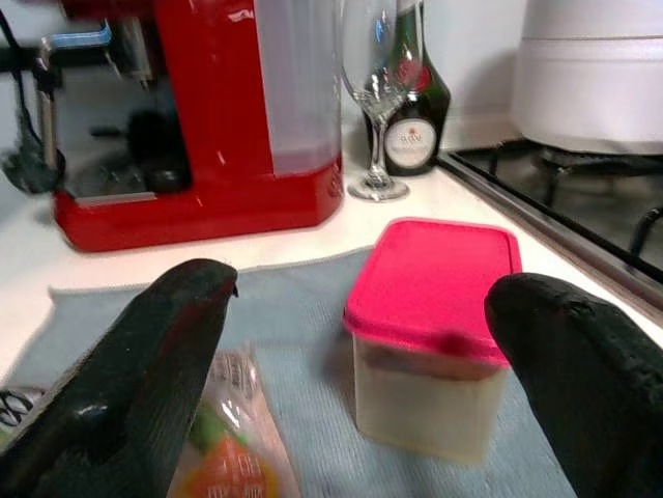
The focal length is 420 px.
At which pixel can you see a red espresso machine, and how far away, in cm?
(208, 113), 32.3 cm

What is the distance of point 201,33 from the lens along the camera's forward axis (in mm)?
296

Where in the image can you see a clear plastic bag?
[223, 458]

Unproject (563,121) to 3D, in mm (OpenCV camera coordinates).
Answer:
(220, -118, 393)

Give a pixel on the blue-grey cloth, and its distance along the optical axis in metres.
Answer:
(300,310), 0.259 metres

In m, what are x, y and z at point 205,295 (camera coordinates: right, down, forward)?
(-0.024, 0.010, 0.081)

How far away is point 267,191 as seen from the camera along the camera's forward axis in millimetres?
358

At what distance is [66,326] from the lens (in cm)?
25.8

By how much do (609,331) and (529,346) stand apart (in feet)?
0.068

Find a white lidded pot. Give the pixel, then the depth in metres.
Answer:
(597, 72), 0.361 metres

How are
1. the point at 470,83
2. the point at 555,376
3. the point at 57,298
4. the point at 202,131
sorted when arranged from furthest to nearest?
the point at 470,83
the point at 202,131
the point at 57,298
the point at 555,376

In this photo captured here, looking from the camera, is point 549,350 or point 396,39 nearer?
point 549,350

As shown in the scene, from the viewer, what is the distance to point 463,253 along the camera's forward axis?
184 millimetres

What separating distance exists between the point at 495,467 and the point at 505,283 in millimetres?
104

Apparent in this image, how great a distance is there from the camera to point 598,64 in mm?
359

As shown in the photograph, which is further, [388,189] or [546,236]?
[388,189]

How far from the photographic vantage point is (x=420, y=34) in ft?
1.469

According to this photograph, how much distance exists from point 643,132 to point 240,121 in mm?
347

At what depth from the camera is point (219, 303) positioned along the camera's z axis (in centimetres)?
9.0

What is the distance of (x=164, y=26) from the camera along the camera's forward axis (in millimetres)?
293

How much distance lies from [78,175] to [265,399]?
344 millimetres

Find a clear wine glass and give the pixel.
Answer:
(374, 93)

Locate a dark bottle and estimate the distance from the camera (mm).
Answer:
(415, 83), 440 mm
